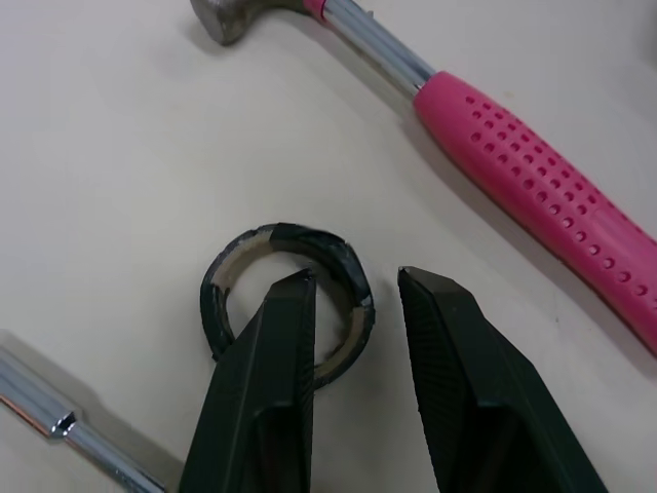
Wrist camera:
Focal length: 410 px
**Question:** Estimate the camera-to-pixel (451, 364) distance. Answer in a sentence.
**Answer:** I'd estimate 2.5 inches.

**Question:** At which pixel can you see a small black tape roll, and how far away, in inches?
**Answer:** (287, 237), 3.9 inches

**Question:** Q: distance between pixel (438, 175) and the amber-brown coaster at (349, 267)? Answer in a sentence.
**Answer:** I don't see the amber-brown coaster anywhere in the frame.

